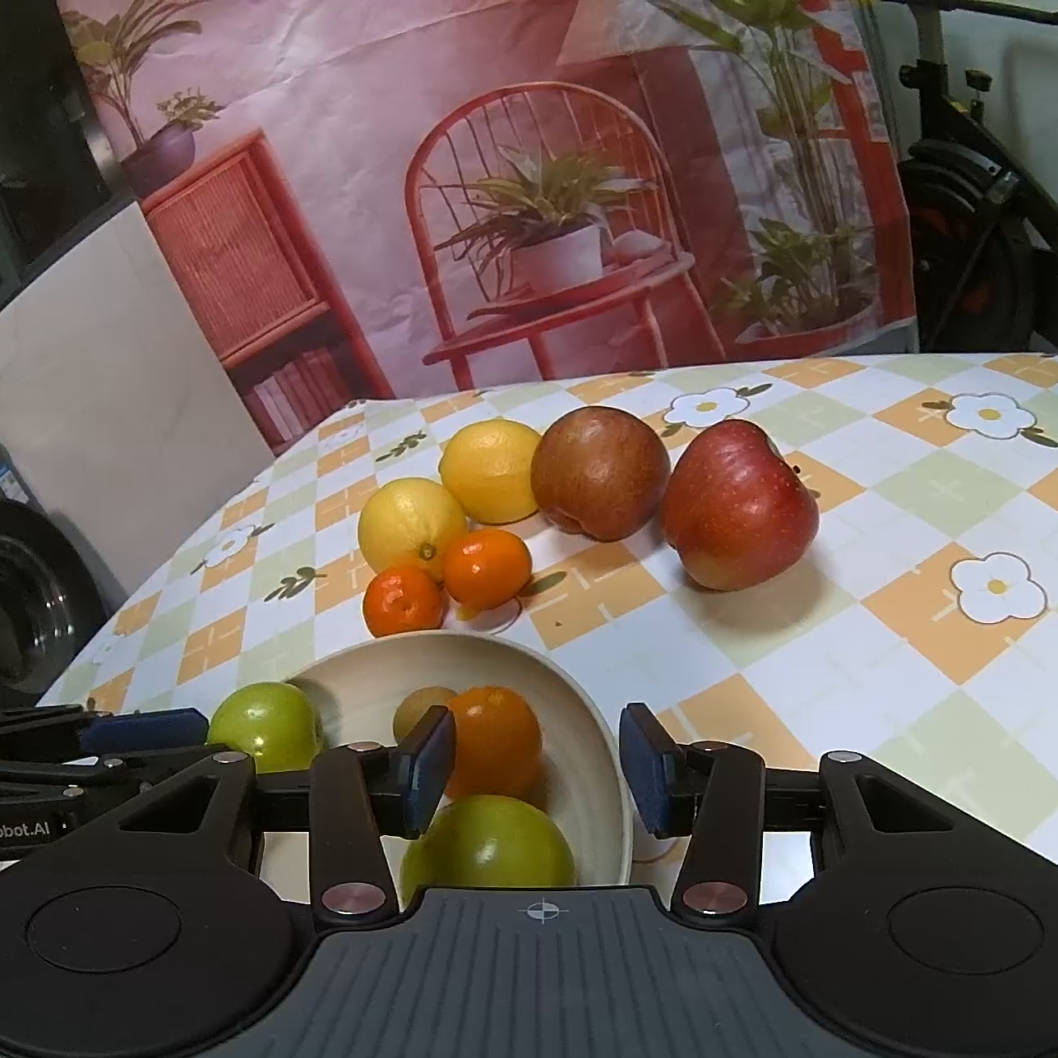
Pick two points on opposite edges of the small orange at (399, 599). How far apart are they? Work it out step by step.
Physical size ≈ 3.8 cm
Endpoints: (362, 606), (441, 593)
Size in pixels = √((441 − 362)² + (606 − 593)²) = 80 px
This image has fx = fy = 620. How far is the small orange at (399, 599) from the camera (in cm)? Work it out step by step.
Distance = focal length × physical size / size in pixels = 620 × 3.8 / 80 = 29.4 cm
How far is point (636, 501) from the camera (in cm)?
27.0
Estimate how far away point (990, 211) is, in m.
0.728
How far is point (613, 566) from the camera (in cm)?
28.3
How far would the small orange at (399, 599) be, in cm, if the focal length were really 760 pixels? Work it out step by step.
Distance = focal length × physical size / size in pixels = 760 × 3.8 / 80 = 36.1 cm
